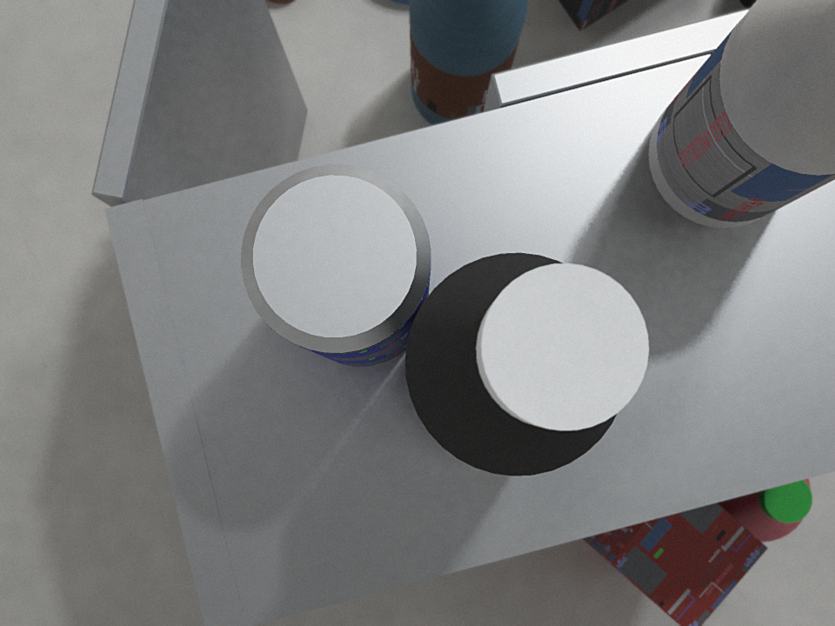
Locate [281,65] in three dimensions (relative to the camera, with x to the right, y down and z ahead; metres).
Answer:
(-0.091, -0.166, 0.699)

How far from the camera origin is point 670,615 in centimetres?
60.1

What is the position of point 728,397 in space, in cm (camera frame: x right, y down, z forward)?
(12.4, 3.4, 41.6)

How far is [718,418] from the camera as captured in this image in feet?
1.363

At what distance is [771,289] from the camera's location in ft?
1.376

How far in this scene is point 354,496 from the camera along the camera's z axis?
0.413 meters

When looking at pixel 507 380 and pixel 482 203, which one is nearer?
pixel 507 380

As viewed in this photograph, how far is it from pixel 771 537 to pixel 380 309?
49.9cm

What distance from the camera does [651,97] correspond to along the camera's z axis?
426mm

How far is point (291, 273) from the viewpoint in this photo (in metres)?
0.286

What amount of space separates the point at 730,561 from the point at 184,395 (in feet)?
1.148

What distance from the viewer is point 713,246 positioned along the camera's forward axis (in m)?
0.421

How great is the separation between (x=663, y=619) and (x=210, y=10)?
577 millimetres

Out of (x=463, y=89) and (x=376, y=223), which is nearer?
(x=376, y=223)

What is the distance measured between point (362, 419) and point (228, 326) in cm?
6.6

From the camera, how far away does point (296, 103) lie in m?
0.785

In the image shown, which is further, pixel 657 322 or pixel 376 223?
pixel 657 322
